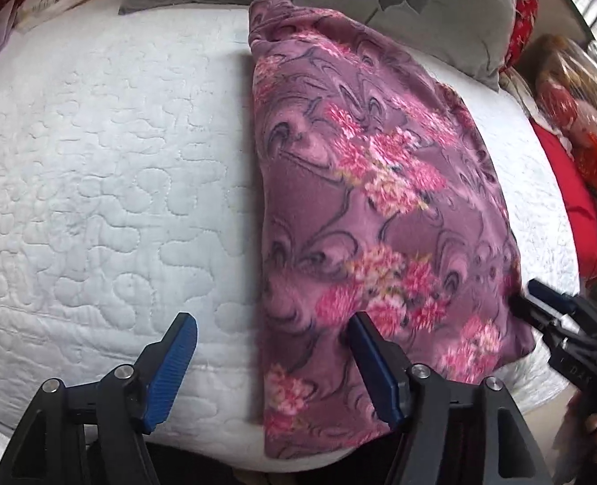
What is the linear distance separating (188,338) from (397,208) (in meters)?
0.113

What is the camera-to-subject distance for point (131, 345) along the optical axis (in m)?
0.112

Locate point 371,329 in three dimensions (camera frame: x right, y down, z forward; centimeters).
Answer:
(2.9, 3.3, 9.9)

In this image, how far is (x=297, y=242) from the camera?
11.3cm

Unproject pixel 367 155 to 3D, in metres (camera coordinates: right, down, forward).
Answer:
(0.036, -0.044, 0.132)

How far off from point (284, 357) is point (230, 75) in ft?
0.686

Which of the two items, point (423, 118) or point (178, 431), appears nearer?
point (178, 431)

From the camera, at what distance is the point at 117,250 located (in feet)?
0.407

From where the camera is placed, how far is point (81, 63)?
16.8 centimetres

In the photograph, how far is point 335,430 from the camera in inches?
4.31

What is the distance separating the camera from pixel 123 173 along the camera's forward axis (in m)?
0.139

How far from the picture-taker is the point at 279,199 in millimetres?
119

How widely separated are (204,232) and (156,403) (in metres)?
0.096

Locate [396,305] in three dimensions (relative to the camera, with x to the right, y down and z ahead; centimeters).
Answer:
(4.7, 3.0, 12.3)

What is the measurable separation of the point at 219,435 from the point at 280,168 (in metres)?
0.140

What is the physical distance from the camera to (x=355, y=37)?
0.166 metres

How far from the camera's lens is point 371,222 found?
0.121 metres

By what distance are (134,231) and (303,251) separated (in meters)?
0.094

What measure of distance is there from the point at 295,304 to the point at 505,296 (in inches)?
6.68

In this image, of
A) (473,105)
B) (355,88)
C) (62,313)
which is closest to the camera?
(62,313)

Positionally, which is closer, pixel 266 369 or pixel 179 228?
pixel 266 369

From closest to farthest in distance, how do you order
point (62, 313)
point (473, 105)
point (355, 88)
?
1. point (62, 313)
2. point (355, 88)
3. point (473, 105)

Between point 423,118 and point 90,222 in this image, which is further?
point 423,118
